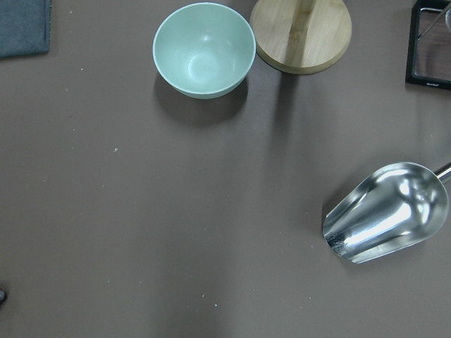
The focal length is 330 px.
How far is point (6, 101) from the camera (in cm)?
47.8
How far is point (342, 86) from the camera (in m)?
0.47
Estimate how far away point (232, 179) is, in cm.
44.3
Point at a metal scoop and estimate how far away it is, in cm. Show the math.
Location: (397, 208)
Endpoints: (376, 171), (404, 247)
Size in the image = √((404 − 376)² + (247 − 171)²) = 81 px
Actual size ≈ 9.6 cm
Distance from the camera = focal length × actual size ÷ size in the image = 330 × 9.6 ÷ 81 = 39.1 cm
